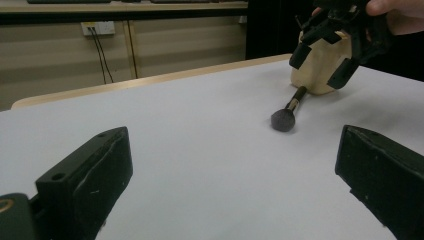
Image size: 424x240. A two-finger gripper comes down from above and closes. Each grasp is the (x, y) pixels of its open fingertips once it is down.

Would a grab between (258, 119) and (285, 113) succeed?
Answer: No

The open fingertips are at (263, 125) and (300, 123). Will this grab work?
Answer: Yes

